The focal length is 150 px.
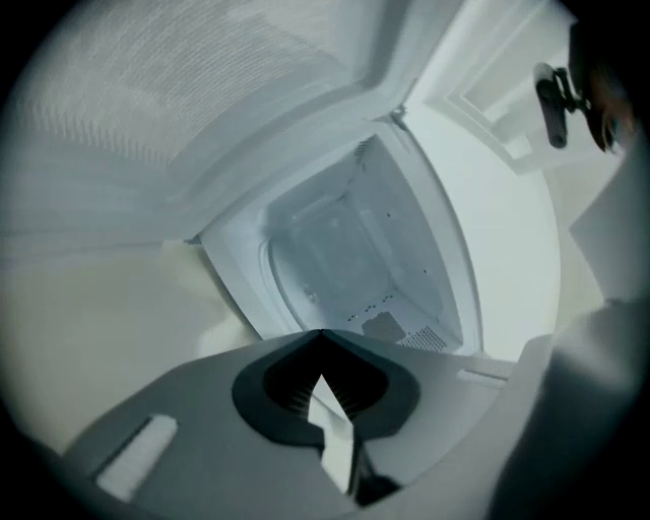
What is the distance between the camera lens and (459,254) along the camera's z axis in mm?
106

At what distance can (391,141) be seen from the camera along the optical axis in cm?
10.0

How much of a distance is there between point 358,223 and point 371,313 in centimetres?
19.9

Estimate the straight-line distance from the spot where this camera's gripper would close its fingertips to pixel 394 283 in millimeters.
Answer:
268

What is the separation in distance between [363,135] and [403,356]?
0.572 ft

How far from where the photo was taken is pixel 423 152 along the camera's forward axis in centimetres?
9.3

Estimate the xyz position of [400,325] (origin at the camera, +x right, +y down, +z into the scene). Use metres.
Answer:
(0.138, 0.120, 0.247)

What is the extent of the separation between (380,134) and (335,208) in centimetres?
20.3

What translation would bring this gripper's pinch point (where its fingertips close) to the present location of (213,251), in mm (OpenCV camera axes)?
(-110, -61, 15)

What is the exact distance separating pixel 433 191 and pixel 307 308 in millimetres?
249

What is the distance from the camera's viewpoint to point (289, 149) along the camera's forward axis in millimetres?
107

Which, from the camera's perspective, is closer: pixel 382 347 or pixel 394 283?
pixel 382 347

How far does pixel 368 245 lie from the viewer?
1.048 feet

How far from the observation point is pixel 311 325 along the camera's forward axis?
0.245 meters

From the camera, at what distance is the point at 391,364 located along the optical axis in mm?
62

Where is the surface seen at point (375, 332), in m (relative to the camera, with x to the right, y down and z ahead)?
(0.099, 0.143, 0.272)

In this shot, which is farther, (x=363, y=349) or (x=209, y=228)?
(x=209, y=228)

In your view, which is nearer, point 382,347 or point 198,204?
point 382,347

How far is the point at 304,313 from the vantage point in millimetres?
249

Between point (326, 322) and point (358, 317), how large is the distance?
8.3 cm

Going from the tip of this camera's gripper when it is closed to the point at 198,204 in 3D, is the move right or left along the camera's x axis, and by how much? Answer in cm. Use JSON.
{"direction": "left", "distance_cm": 11.0}

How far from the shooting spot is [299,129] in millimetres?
91

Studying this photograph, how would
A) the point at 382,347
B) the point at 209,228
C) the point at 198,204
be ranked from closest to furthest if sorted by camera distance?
the point at 382,347 < the point at 198,204 < the point at 209,228

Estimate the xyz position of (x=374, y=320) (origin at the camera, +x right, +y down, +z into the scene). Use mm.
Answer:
(107, 131, 305)

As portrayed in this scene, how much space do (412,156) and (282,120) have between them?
9.8 centimetres

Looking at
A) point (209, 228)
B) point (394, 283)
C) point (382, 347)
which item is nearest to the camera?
point (382, 347)

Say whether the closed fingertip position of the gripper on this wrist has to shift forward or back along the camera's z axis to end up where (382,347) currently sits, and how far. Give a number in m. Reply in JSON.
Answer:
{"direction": "back", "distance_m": 0.032}
